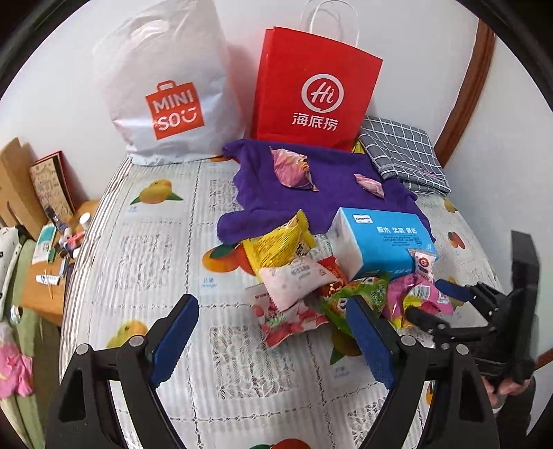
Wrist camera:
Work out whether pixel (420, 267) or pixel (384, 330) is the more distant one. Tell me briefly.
Looks like pixel (420, 267).
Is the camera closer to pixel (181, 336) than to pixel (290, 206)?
yes
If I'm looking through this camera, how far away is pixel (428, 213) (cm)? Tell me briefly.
41.0 centimetres or so.
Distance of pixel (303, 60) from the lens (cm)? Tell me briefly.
About 26.9 centimetres from the camera.
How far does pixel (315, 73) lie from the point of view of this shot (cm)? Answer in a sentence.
It's 29.1 centimetres away.
